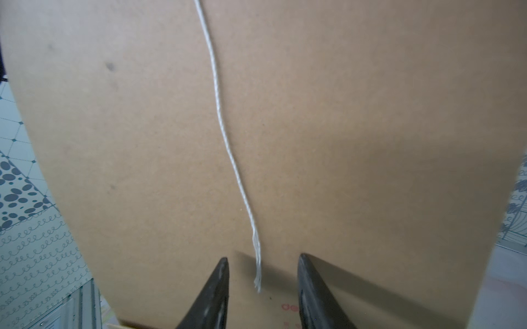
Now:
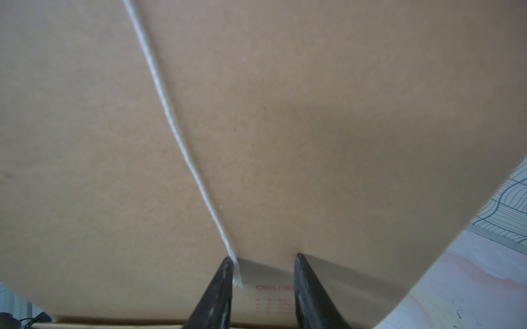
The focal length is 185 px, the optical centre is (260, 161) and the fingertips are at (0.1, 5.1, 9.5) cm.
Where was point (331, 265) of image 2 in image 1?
[341, 272]
